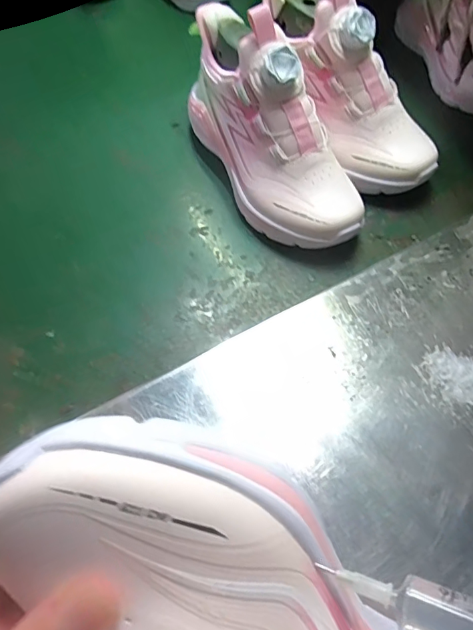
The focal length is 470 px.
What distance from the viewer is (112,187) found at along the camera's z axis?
445 mm

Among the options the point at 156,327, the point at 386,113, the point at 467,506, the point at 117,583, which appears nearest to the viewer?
the point at 117,583

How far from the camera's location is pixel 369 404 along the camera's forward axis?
0.315 metres

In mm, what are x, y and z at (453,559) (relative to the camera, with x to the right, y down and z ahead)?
(125, 141, 270)

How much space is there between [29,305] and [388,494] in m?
0.298

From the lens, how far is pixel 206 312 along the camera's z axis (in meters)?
0.379

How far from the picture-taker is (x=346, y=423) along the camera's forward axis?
30.8 cm

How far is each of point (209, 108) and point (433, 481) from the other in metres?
0.353

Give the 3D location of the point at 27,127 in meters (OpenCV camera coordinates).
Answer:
(-0.215, -0.194, 0.483)

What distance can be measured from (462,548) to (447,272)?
20.0 centimetres

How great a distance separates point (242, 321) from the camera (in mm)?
377

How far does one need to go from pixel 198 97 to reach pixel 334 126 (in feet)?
0.426

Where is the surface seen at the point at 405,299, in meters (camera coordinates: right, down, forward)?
(0.129, -0.012, 0.357)

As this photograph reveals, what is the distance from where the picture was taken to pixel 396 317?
0.350 meters

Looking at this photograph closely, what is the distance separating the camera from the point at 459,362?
1.090 feet

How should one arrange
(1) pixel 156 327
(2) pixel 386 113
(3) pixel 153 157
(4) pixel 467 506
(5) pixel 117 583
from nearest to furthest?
(5) pixel 117 583 < (4) pixel 467 506 < (1) pixel 156 327 < (2) pixel 386 113 < (3) pixel 153 157

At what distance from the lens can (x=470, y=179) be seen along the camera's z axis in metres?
0.462

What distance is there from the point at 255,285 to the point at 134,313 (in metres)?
0.102

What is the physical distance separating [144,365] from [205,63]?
0.270m

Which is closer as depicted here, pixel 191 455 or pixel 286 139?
pixel 191 455

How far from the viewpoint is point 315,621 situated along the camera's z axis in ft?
0.494
